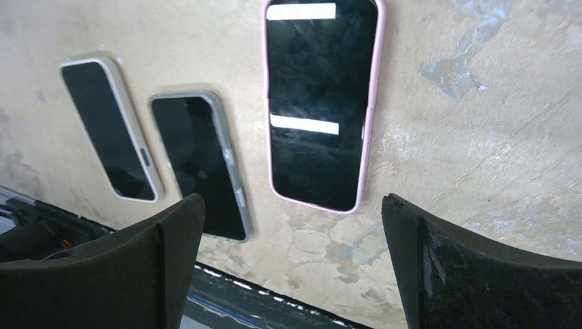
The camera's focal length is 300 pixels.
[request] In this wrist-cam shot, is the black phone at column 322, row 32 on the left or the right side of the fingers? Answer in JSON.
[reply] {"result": "right"}
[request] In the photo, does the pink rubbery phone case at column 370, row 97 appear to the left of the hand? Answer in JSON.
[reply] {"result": false}
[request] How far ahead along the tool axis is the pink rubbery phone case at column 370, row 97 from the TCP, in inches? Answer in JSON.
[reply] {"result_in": 2.7}
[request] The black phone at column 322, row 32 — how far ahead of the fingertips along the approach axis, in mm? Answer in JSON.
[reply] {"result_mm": 94}
